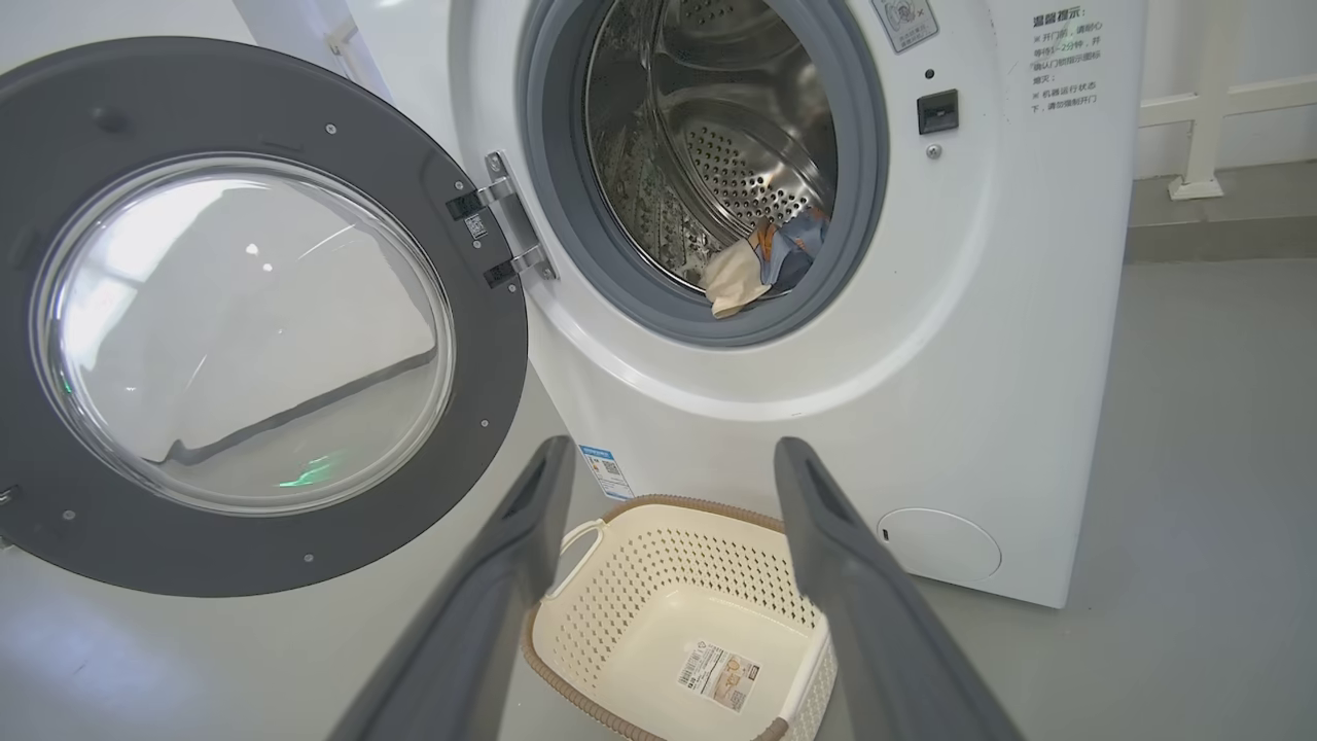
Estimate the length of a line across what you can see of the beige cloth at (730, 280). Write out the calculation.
Real span ~ 6.4 cm
Opposite edges: (706, 296), (759, 262)
Span in pixels = sqrt((759 - 706)**2 + (296 - 262)**2) = 63 px
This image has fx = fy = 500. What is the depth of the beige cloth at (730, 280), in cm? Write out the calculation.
Distance from the camera = focal length * real span / span in pixels = 500 * 6.4 / 63 = 50.8 cm
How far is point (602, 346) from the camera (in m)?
0.56
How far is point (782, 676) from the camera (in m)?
0.47
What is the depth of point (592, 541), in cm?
55.0
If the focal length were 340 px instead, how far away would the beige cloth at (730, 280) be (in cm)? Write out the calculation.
Distance from the camera = focal length * real span / span in pixels = 340 * 6.4 / 63 = 34.5 cm
